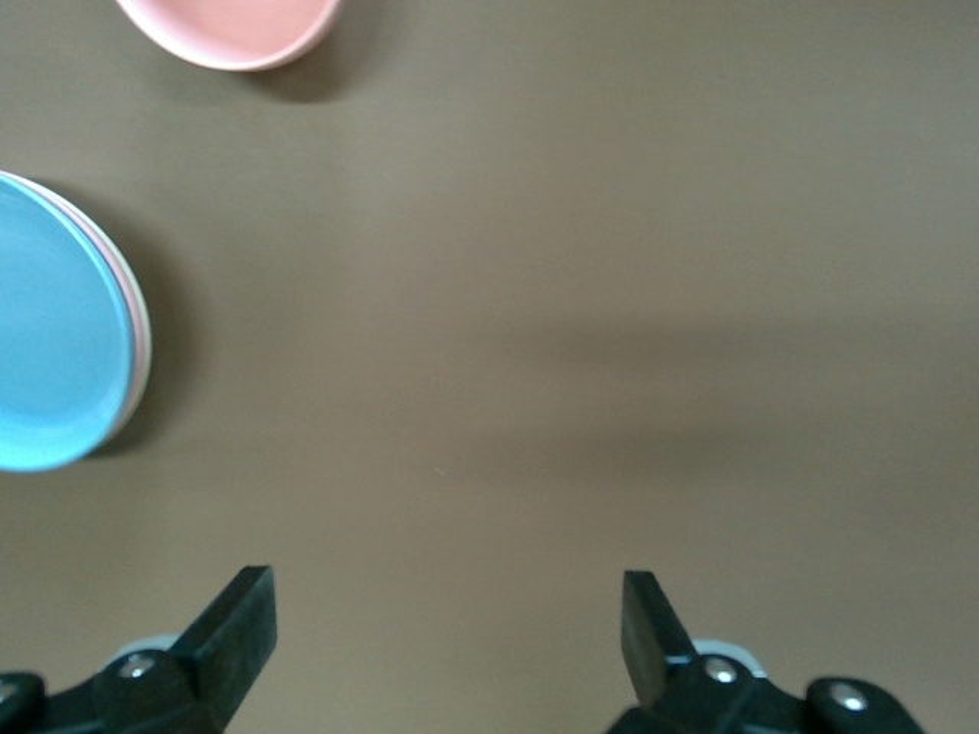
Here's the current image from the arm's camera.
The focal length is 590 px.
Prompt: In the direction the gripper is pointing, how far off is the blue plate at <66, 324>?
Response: It's 23.1 centimeters.

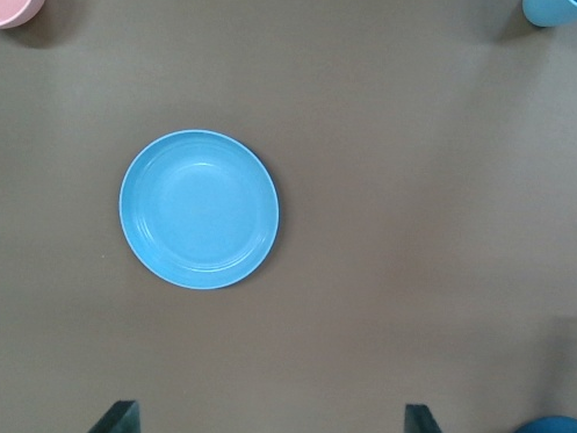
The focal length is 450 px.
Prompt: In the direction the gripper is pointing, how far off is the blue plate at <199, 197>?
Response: It's 42.5 centimeters.

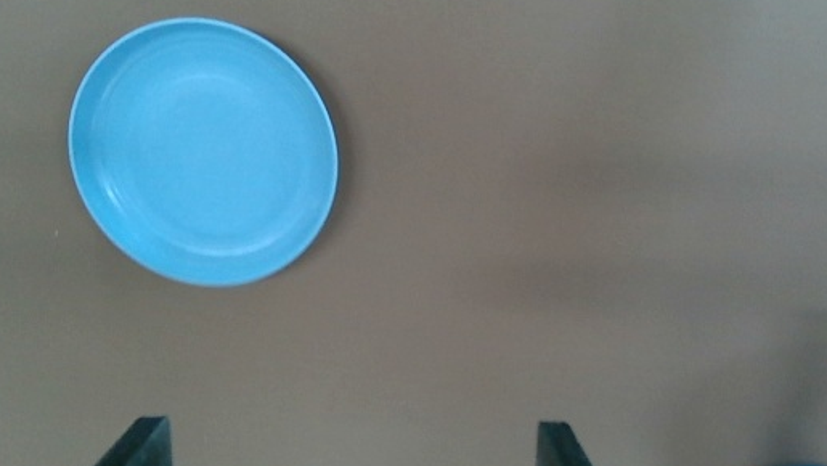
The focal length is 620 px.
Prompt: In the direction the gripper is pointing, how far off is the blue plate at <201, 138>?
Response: It's 32.0 centimeters.

